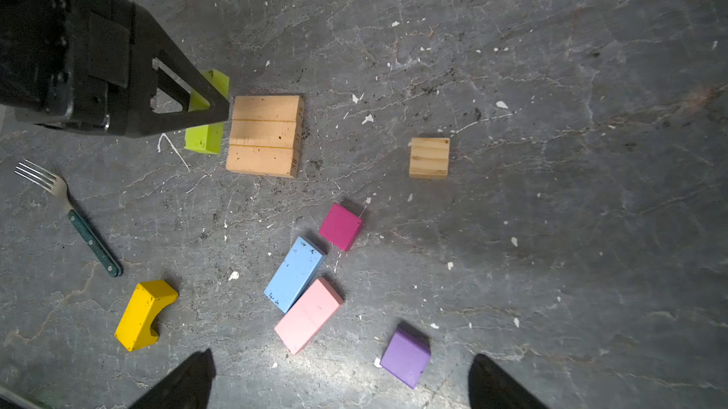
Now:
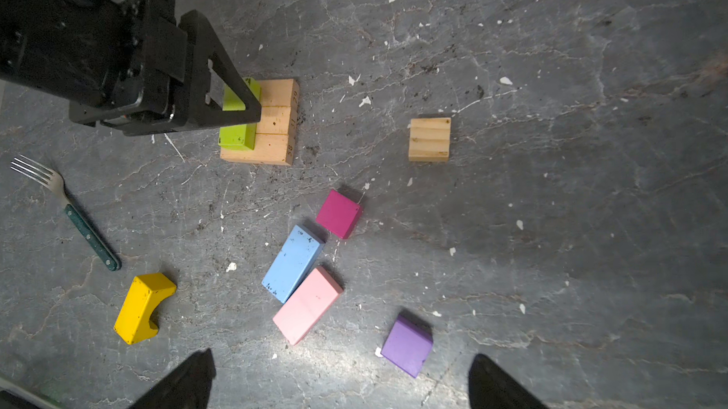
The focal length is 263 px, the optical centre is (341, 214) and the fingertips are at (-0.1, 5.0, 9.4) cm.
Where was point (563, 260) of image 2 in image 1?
[555, 277]
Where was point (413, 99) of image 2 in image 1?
[414, 119]
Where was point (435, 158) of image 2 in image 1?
[435, 176]
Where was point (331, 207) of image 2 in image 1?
[333, 219]
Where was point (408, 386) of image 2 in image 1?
[406, 396]
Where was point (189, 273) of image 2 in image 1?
[191, 281]
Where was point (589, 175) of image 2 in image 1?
[579, 197]
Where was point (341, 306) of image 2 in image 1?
[341, 316]
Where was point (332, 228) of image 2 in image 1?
[334, 240]
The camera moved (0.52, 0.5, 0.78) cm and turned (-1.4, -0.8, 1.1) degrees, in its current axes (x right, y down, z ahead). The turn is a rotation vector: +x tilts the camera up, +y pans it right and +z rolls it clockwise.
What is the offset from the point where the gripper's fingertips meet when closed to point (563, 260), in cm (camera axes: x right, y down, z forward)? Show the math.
In image 1: (555, 277)
Lens distortion: small
Corrected for the turn = (555, 277) rotated by (1.4, 0.8, -1.1) degrees = (561, 267)
Disparity in y = 267 - 260 = 7 px, too small to triangulate
Depth by eye ≈ 18.4 cm
Right of the camera ≈ 15.7 cm
Down from the camera ≈ 3.0 cm
Offset = (right, down, depth) - fingertips = (15.7, 3.0, 18.4) - (-0.1, 5.0, 9.4) = (15.8, -2.0, 9.0) cm
Between the fingers? no
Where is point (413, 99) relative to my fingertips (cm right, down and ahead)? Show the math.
In image 1: (414, 119)
Lens distortion: small, but non-square pixels can throw off triangulation
Depth by eye ≈ 22.4 cm
Right of the camera ≈ 6.2 cm
Down from the camera ≈ -9.2 cm
Offset = (right, down, depth) - fingertips = (6.2, -9.2, 22.4) - (-0.1, 5.0, 9.4) = (6.3, -14.2, 13.0) cm
Between the fingers? no
